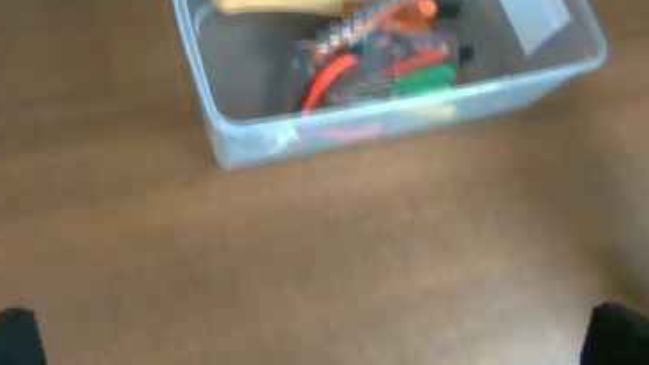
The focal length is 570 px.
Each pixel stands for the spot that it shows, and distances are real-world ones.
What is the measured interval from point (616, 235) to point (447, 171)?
160 millimetres

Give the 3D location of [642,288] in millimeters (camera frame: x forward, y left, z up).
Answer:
(491, -267, -88)

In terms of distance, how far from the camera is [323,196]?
45.2 centimetres

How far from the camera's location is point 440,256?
0.46 metres

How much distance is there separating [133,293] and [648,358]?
366 mm

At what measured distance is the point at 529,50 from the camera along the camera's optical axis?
1.680ft

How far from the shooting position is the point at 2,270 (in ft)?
1.26

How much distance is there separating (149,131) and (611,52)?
0.46m

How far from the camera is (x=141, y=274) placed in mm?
404

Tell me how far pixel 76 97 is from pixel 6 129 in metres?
0.05

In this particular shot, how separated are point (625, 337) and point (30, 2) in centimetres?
49.0

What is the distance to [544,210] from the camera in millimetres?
494

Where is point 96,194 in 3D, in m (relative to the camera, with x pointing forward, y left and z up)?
(0.413, 0.165, -0.008)

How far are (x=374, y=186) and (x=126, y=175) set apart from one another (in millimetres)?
192

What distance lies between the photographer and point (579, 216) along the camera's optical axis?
50.0cm

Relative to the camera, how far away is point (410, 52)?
475 mm

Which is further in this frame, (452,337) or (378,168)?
(378,168)

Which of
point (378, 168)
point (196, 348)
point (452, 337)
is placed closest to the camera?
point (196, 348)

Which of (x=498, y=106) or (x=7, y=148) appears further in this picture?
(x=498, y=106)

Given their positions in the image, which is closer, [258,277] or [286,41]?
[258,277]

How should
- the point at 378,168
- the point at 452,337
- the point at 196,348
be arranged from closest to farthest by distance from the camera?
1. the point at 196,348
2. the point at 452,337
3. the point at 378,168

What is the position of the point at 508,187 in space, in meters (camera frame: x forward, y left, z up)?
(0.493, -0.157, -0.004)

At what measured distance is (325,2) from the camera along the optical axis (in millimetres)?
479
